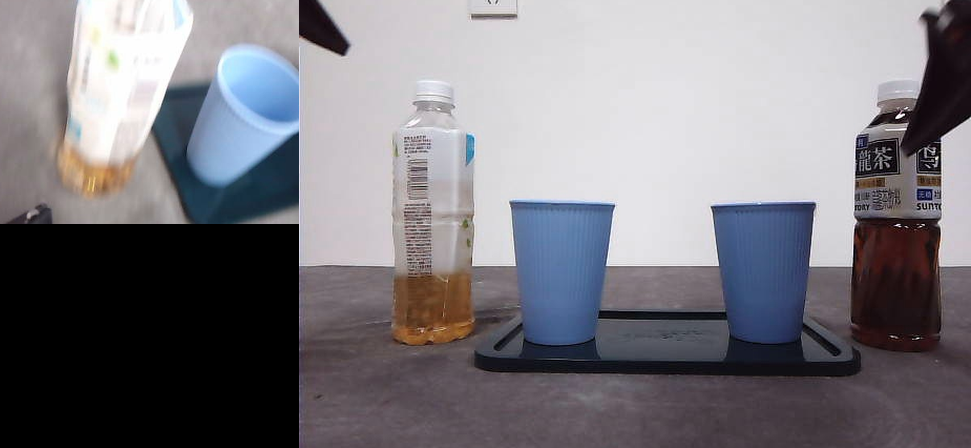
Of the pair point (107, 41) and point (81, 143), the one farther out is point (81, 143).
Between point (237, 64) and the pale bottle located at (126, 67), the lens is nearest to the pale bottle located at (126, 67).
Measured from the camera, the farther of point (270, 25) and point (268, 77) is point (270, 25).
